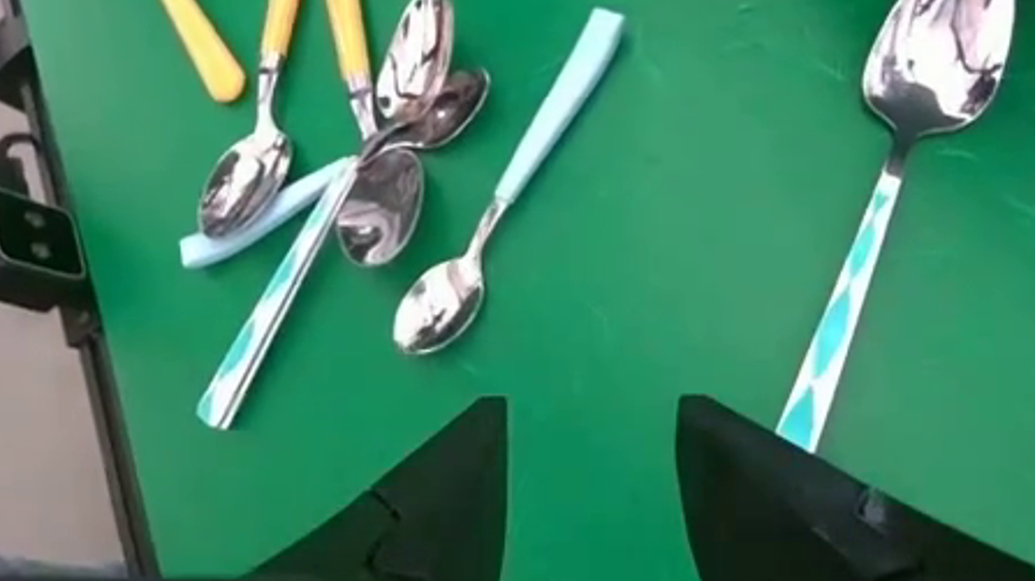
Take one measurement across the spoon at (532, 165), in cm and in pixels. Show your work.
Actual span ≈ 15.0 cm
Edge pixels: (408, 353), (619, 35)
Span in pixels = sqrt((619 - 408)^2 + (353 - 35)^2) = 382 px
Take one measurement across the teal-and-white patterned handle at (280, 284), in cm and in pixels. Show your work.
Actual span ≈ 11.2 cm
Edge pixels: (208, 425), (333, 182)
Span in pixels = sqrt((333 - 208)^2 + (425 - 182)^2) = 273 px
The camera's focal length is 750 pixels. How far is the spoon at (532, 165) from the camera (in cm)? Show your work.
Depth = focal length * actual span / span in pixels = 750 * 15.0 / 382 = 29.5 cm
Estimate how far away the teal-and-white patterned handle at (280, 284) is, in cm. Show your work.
Depth = focal length * actual span / span in pixels = 750 * 11.2 / 273 = 30.8 cm
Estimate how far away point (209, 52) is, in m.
0.363
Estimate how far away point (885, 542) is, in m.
0.064
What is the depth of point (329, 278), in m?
0.317
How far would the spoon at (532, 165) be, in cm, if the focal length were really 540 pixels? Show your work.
Depth = focal length * actual span / span in pixels = 540 * 15.0 / 382 = 21.2 cm
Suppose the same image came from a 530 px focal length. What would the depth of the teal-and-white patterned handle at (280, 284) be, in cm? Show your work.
Depth = focal length * actual span / span in pixels = 530 * 11.2 / 273 = 21.7 cm
